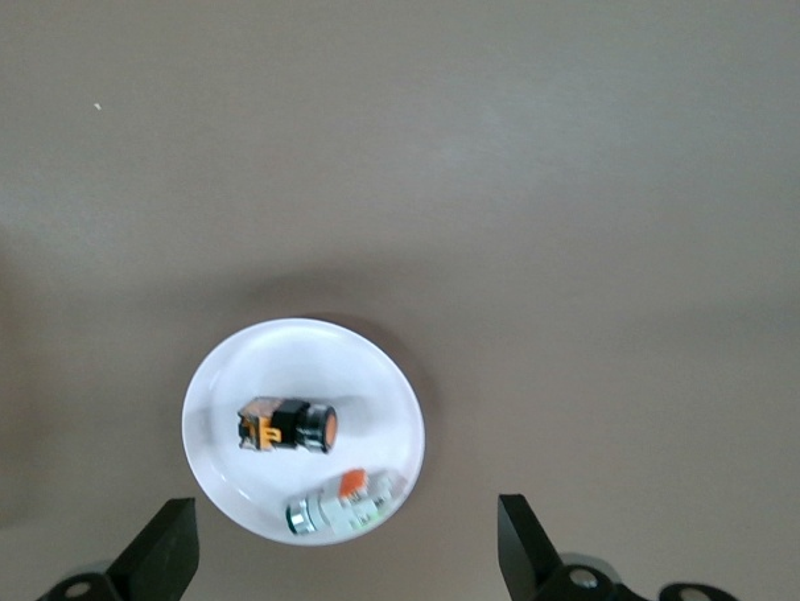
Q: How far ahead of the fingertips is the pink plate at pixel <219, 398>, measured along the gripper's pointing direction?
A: around 0.234 m
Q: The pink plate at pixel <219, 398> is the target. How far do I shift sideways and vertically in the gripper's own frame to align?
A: 0.112 m to the left; 0.029 m down
